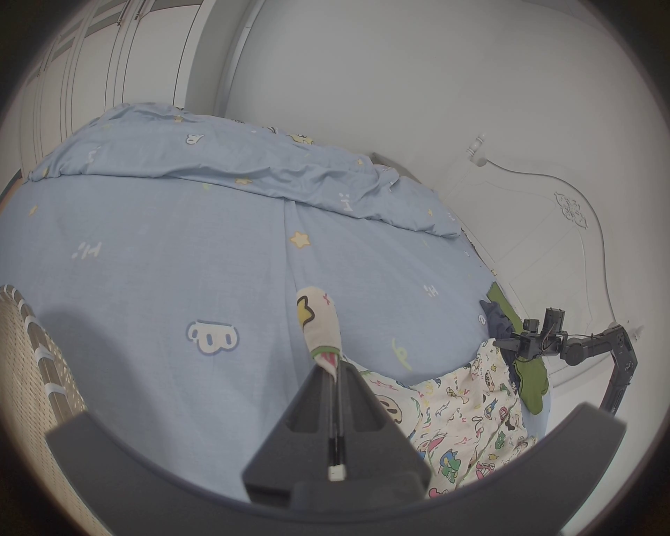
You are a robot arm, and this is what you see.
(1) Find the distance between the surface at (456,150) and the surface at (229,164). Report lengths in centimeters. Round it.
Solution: 145
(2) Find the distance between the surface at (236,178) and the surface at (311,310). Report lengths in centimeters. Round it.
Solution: 35
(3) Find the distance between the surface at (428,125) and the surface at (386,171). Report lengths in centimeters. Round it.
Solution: 121
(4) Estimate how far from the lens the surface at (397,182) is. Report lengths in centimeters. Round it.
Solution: 61
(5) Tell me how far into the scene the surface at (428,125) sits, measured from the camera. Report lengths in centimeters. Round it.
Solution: 119
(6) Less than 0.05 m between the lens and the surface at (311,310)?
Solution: No.
